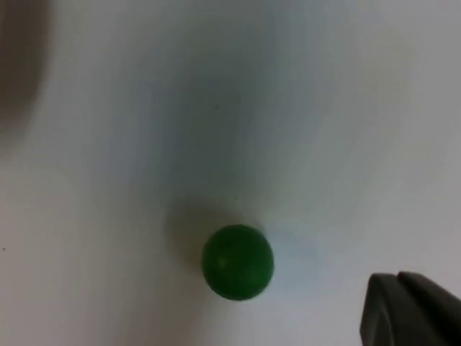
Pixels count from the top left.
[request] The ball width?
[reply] 4.2 centimeters
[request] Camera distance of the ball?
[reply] 24.5 centimeters
